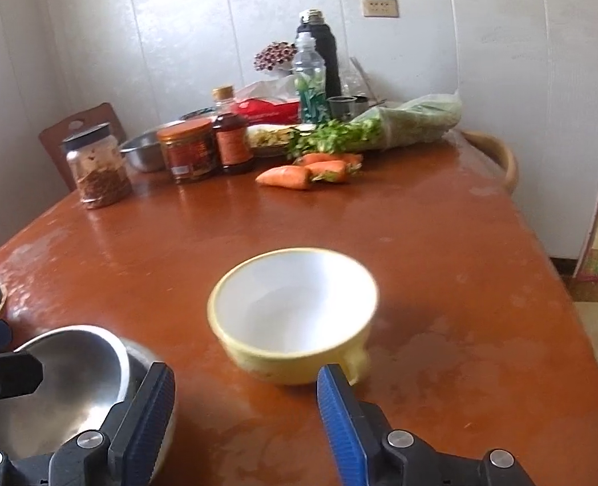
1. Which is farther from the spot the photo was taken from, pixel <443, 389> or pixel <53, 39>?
Pixel <53, 39>.
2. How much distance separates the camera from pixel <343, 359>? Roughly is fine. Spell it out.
One hundred ninety-five millimetres.
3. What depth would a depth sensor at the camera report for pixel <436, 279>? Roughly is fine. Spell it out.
Three hundred ten millimetres.
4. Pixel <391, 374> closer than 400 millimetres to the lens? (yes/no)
Yes.
